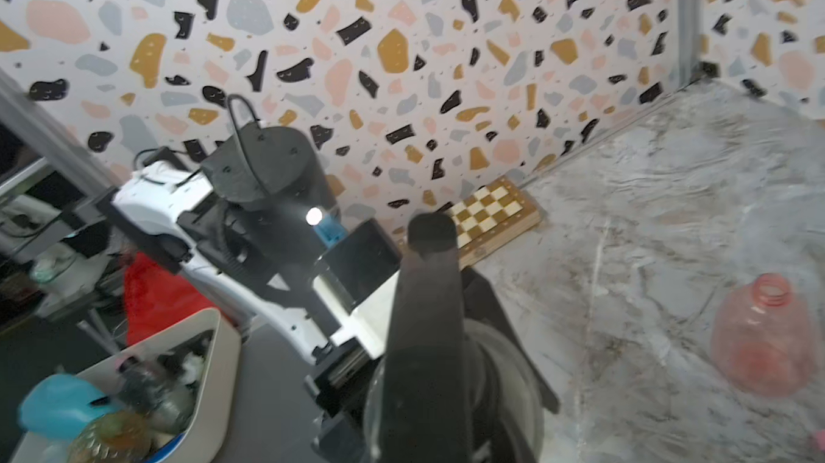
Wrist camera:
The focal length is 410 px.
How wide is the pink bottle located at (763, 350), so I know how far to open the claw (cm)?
10.9 centimeters wide.
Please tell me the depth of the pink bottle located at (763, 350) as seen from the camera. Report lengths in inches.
15.5 inches from the camera.
